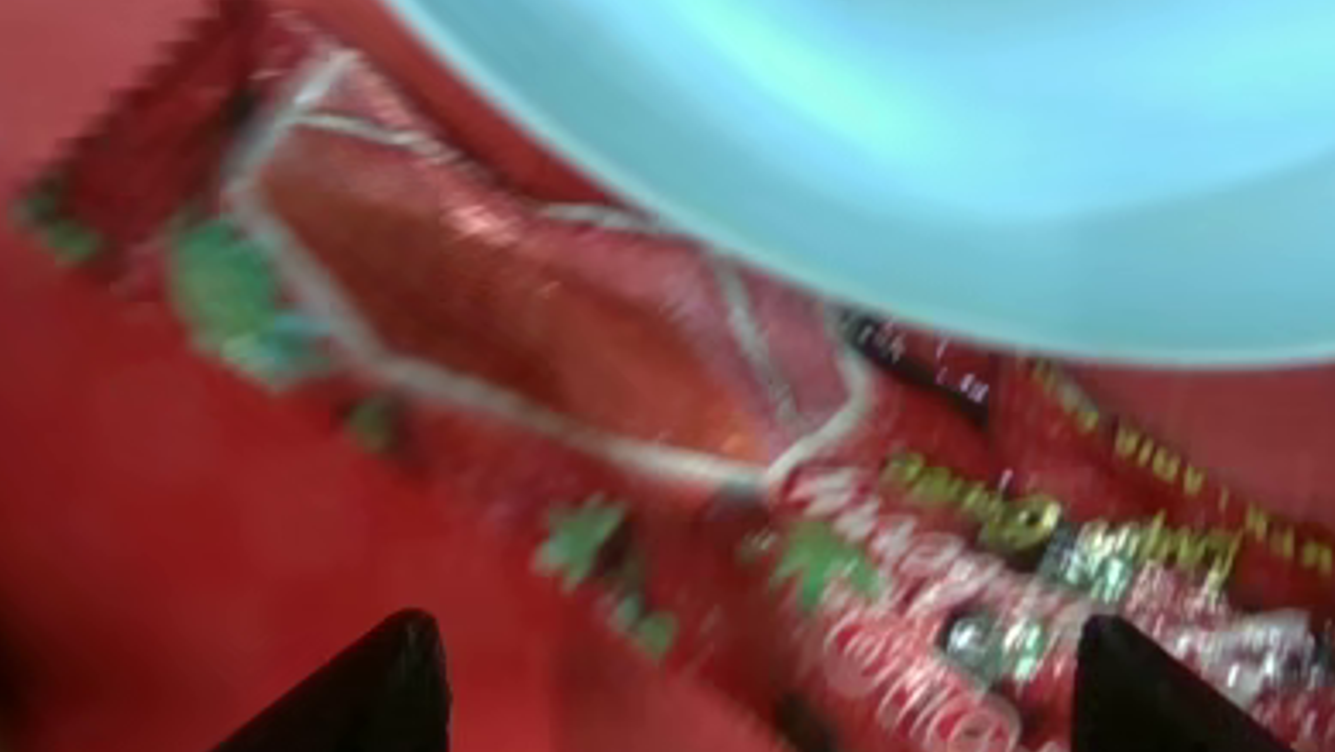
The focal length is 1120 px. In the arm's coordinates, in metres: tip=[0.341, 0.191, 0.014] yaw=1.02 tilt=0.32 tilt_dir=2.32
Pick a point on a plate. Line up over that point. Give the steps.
Plate: pixel (1223, 1)
Where the gripper would land: (737, 557)
Gap right in the image ≈ 0.046 m
Gap up in the image ≈ 0.059 m
Image right, in the arm's axes = (cos(yaw), sin(yaw)) = (cos(1.02), sin(1.02)) = (0.523, 0.852)
Image up, in the arm's axes = (-sin(yaw), cos(yaw)) = (-0.852, 0.523)
Move = gap right × image right + gap up × image up = 0.046 × (0.523, 0.852) + 0.059 × (-0.852, 0.523) = (-0.026, 0.070) m
Target = tip + move = (0.341, 0.191) + (-0.026, 0.070) = (0.315, 0.261) m
Length of the move = √((-0.026)² + 0.070²) = 0.075 m
Already lined up (within 0.02 m)? 0.075 ≥ 0.02, so no
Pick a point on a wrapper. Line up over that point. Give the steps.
Wrapper: pixel (849, 506)
Where the gripper would land: (737, 557)
Gap right in the image ≈ 0.012 m
Gap up in the image ≈ 0.006 m
Image right, in the arm's axes = (cos(yaw), sin(yaw)) = (cos(1.02), sin(1.02)) = (0.523, 0.852)
Image up, in the arm's axes = (-sin(yaw), cos(yaw)) = (-0.852, 0.523)
Move = gap right × image right + gap up × image up = 0.012 × (0.523, 0.852) + 0.006 × (-0.852, 0.523) = (0.001, 0.013) m
Target = tip + move = (0.341, 0.191) + (0.001, 0.013) = (0.342, 0.204) m
Length of the move = √(0.001² + 0.013²) = 0.013 m
Already lined up (within 0.02 m)? 0.013 < 0.02, so yes
